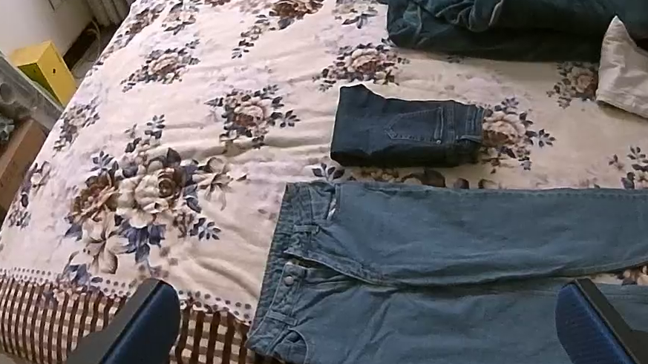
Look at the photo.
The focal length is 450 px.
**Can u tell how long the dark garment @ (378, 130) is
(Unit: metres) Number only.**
0.321

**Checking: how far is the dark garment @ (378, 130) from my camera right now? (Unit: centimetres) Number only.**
98.0

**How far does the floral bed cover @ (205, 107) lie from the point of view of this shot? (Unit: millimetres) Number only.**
1125

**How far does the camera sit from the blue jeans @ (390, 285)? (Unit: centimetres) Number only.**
78.5

